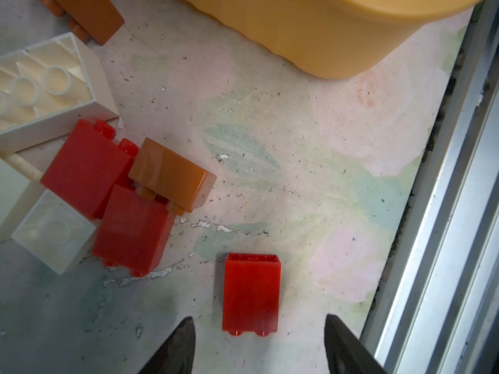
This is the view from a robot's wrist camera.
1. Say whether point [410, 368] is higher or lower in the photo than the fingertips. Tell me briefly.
Point [410, 368] is lower in the photo.
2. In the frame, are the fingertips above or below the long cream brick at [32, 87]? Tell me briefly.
In the frame, the fingertips are below the long cream brick at [32, 87].
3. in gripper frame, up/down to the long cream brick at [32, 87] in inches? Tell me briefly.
3.5 in up.
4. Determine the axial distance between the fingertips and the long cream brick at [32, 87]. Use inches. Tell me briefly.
2.3 in along the approach axis.
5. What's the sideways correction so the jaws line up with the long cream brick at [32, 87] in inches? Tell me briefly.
Roughly 4.4 in left for the long cream brick at [32, 87].
